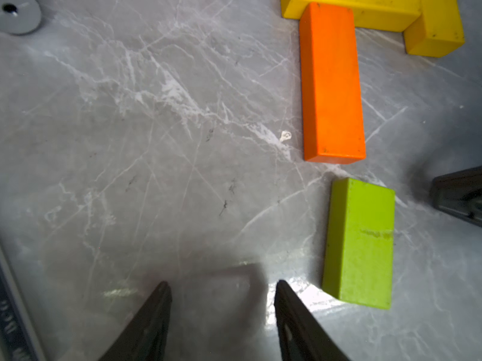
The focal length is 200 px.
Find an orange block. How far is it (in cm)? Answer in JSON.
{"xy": [334, 138], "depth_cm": 11.0}
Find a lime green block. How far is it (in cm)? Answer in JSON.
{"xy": [358, 269], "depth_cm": 10.1}
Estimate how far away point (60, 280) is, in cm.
9.3
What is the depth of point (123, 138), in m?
0.107
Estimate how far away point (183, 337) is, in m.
0.097
